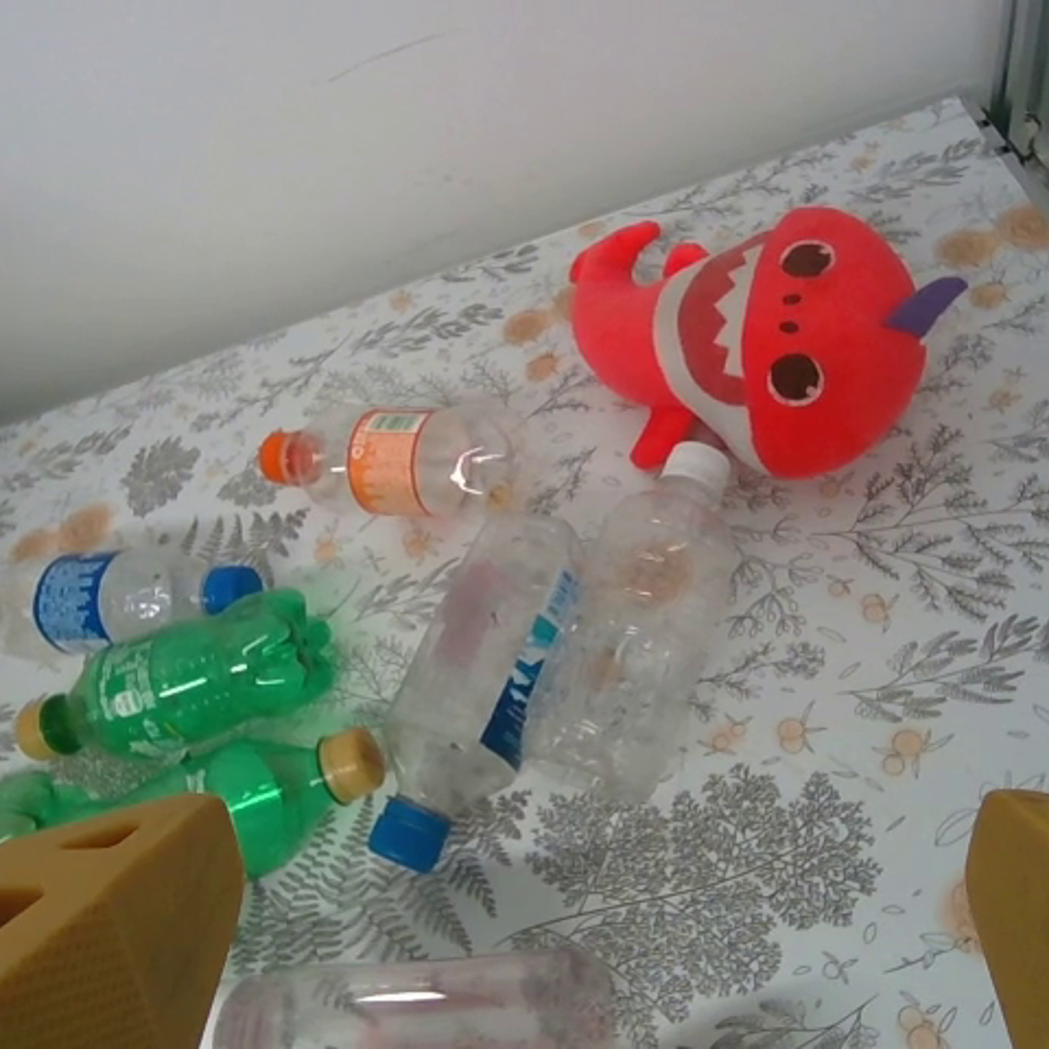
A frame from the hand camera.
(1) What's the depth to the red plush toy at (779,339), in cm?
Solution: 37.3 centimetres
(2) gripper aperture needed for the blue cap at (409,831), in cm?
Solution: 3.0 centimetres
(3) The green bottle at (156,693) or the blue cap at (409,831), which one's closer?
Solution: the blue cap
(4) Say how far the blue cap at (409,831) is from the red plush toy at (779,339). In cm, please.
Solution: 25.8 centimetres
